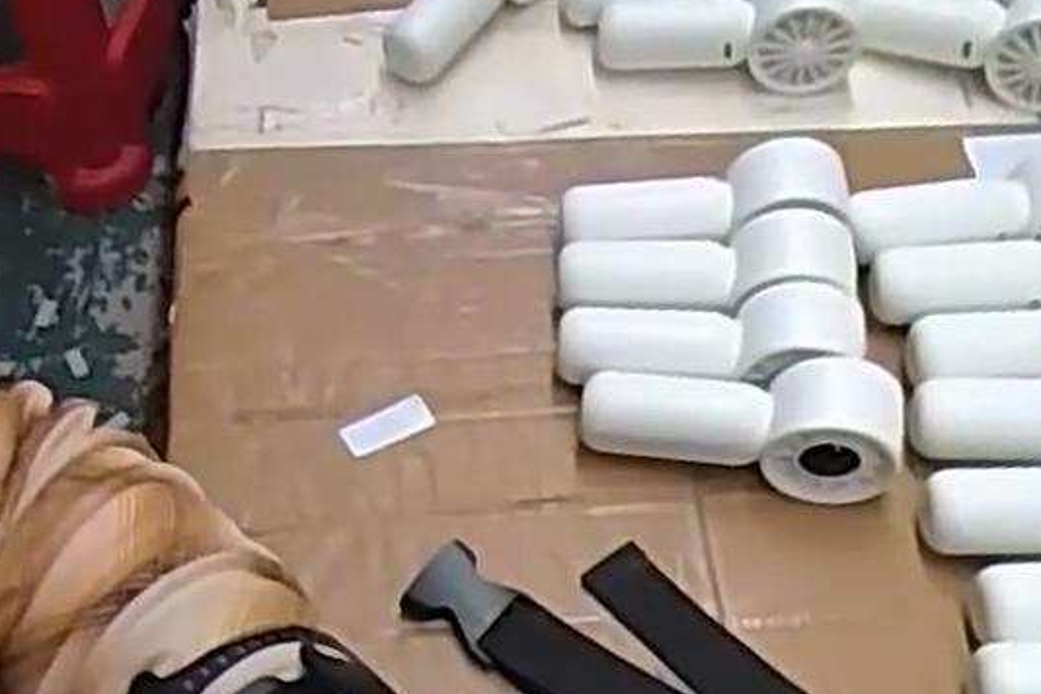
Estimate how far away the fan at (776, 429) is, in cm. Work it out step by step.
Endpoints: (579, 431), (903, 431)
Real size: about 11.8 cm
Size in pixels = 903 - 579 = 324 px
Focal length: about 1390 px
Distance = focal length * real size / size in pixels = 1390 * 11.8 / 324 = 50.6 cm
